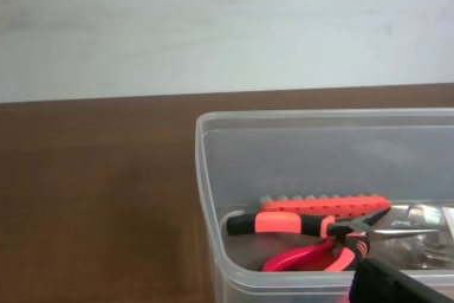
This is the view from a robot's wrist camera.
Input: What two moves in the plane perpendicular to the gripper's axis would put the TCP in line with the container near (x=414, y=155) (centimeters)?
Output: You'd move 22.8 cm right and 9.5 cm down.
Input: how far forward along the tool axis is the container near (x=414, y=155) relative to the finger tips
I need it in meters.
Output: I'd say 0.248 m.
